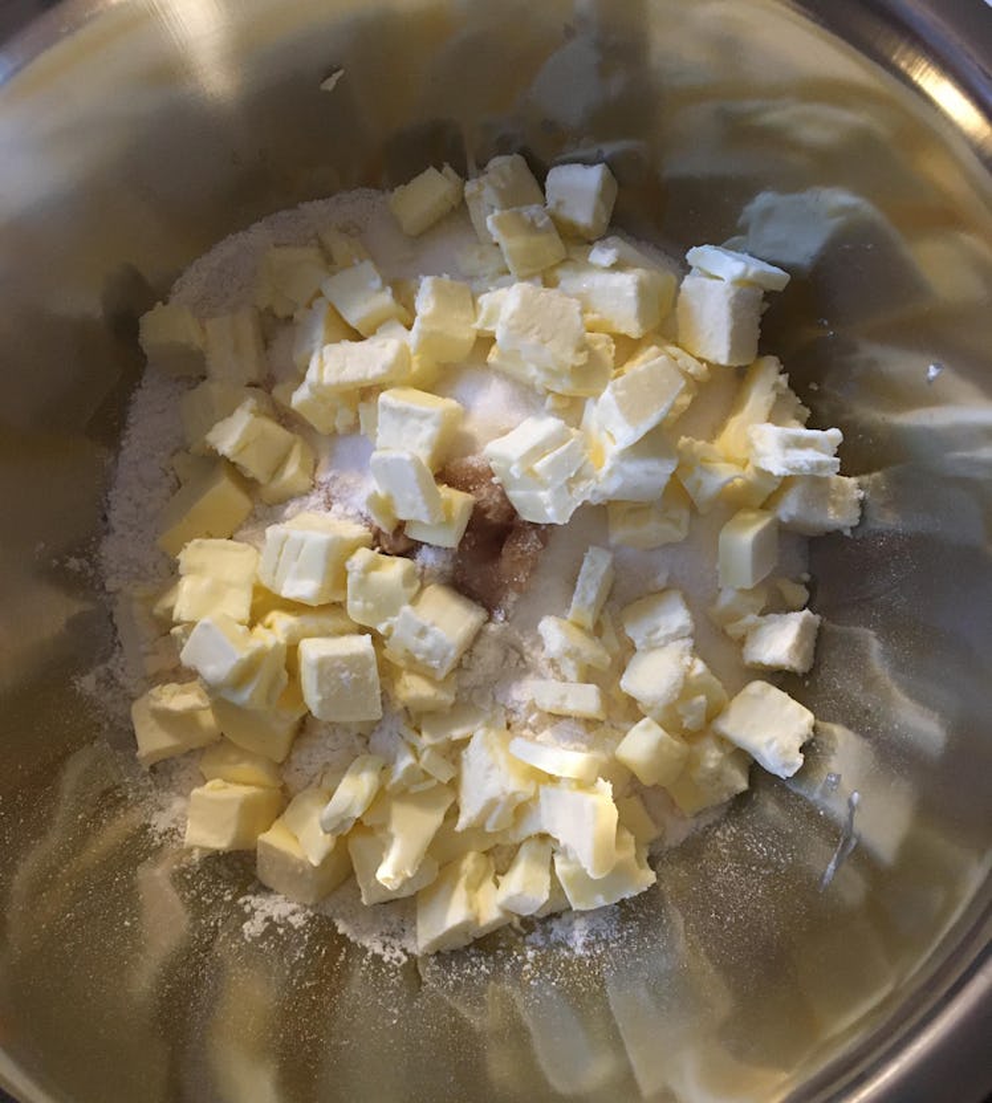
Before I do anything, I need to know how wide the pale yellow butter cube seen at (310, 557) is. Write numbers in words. Two centimetres
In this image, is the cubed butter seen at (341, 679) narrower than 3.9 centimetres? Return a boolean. True
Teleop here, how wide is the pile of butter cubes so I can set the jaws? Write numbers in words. Sixteen centimetres
